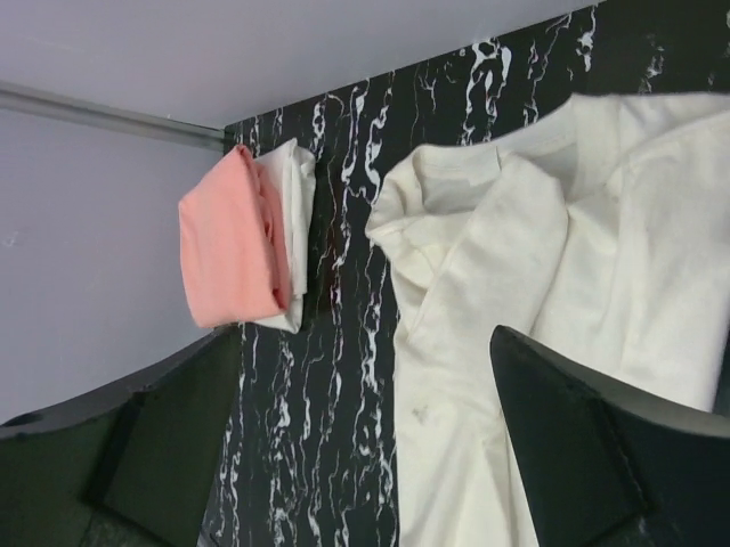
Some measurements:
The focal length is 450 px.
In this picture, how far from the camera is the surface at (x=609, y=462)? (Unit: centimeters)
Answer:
Estimated at 8 centimeters.
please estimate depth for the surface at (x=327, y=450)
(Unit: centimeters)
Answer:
Around 52 centimeters.
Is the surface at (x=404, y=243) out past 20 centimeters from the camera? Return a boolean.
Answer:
true
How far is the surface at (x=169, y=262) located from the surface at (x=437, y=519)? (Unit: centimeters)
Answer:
Somewhere around 58 centimeters.
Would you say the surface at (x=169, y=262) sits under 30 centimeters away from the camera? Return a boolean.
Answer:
false
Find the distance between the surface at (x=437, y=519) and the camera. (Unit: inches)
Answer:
Estimated at 16 inches.
